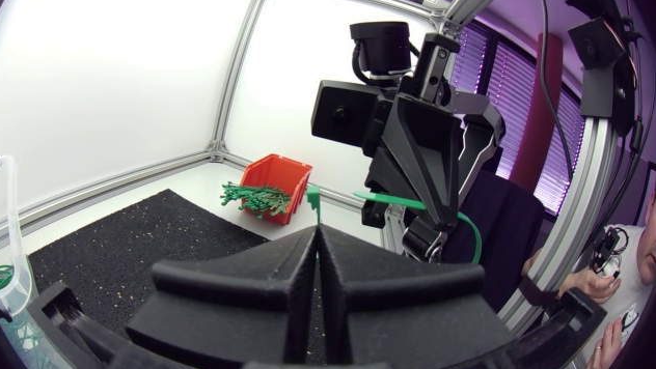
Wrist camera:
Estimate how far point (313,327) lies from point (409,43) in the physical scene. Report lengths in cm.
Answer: 40.7 centimeters
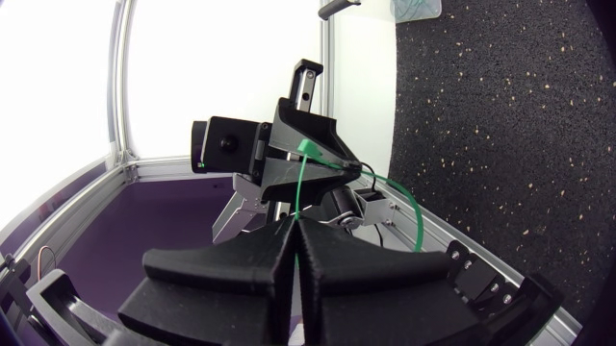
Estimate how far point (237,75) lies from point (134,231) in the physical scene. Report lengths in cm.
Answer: 172.4 centimeters
